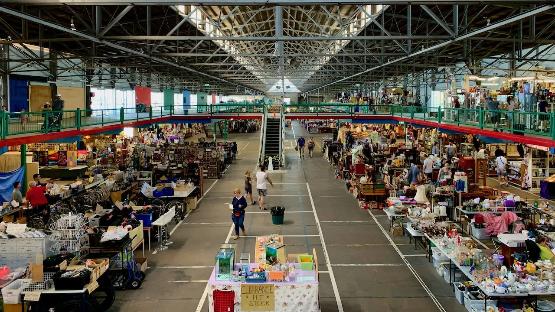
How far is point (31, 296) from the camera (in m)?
6.820
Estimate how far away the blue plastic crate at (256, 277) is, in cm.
685.9
